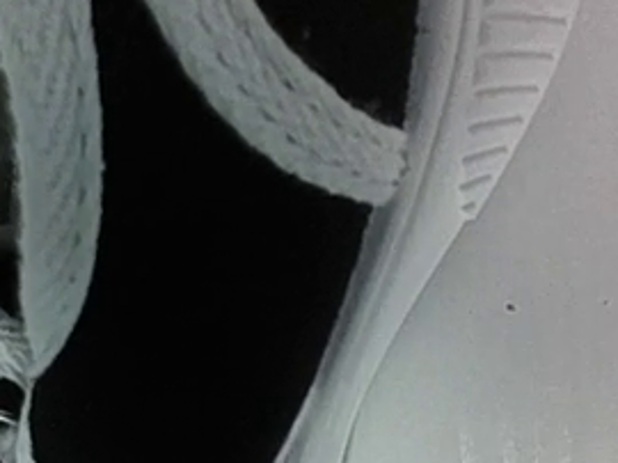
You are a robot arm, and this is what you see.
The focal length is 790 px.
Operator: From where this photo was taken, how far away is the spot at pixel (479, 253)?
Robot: 0.127 m.
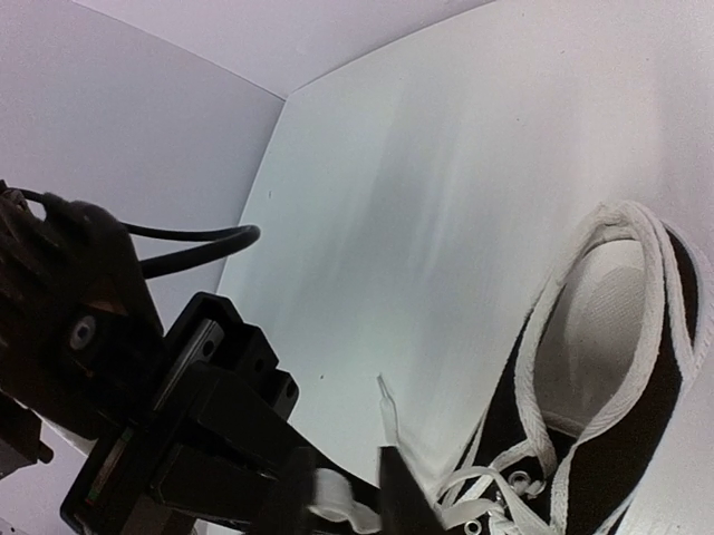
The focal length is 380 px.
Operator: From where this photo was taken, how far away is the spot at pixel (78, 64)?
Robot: 0.424 m.
